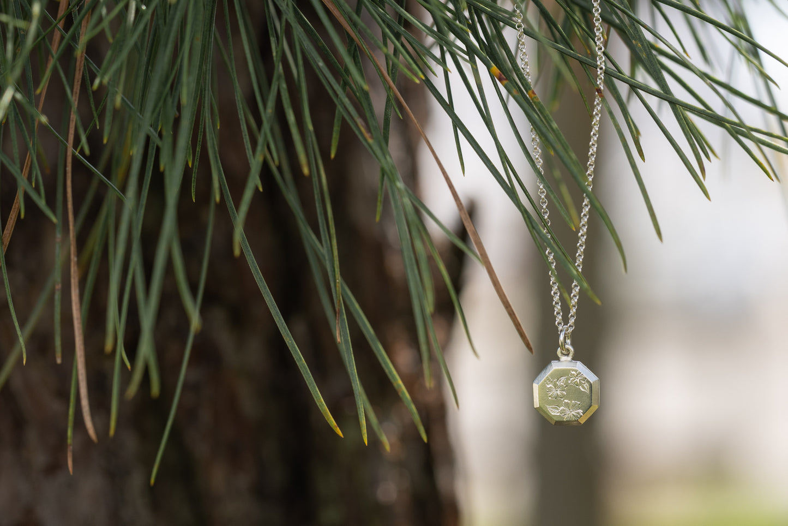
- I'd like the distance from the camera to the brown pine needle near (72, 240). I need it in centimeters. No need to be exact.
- Around 16 centimeters.
